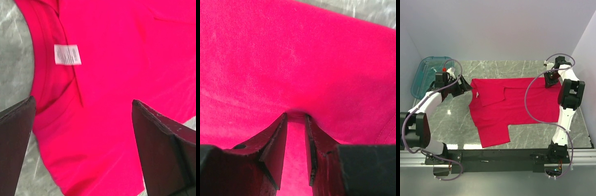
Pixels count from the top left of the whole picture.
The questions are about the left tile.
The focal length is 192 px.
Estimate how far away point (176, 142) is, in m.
0.072
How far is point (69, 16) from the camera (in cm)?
25.5
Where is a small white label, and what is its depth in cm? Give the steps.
Position in the image: (67, 54)
Edge pixels: (67, 45), (67, 65)
Apparent size = 65 - 45 = 20 px
True size: about 2.6 cm
Distance = focal length * true size / apparent size = 192 * 2.6 / 20 = 25.0 cm
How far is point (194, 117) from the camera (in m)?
0.577
